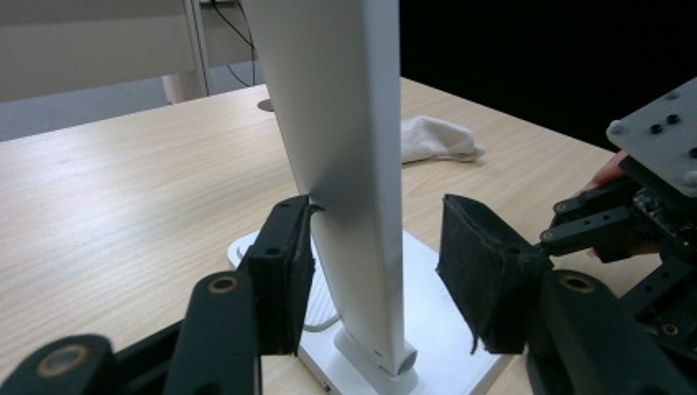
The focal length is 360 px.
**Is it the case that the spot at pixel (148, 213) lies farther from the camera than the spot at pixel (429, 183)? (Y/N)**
N.

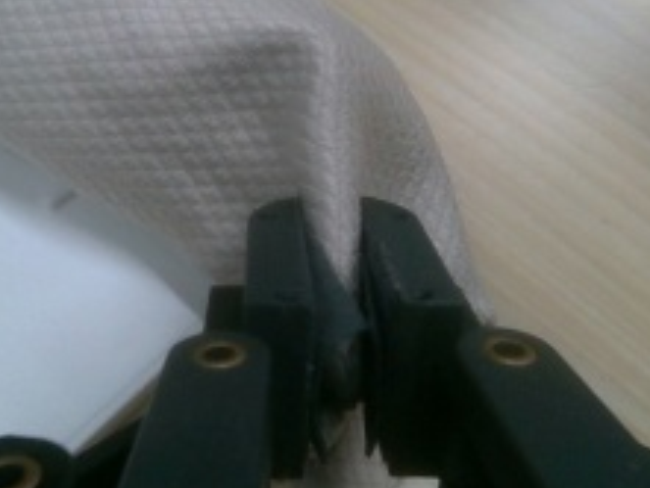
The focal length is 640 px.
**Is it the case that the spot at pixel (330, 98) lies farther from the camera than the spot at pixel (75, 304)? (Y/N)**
N.

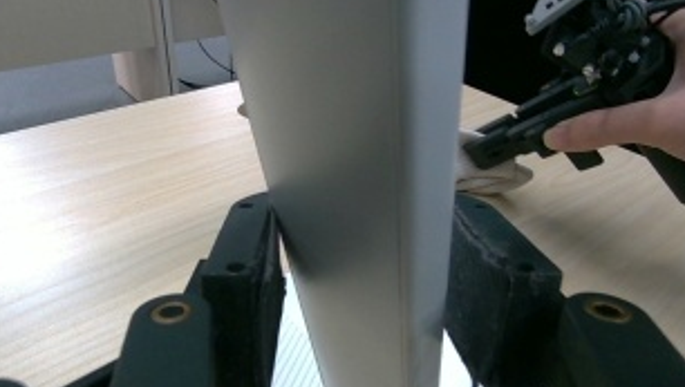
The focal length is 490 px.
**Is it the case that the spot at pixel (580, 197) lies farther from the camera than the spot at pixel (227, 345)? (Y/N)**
Y.

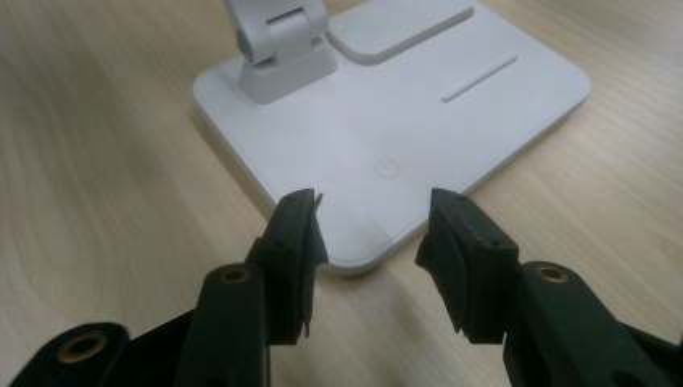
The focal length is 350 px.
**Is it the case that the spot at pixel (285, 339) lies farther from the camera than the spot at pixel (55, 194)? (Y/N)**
N.

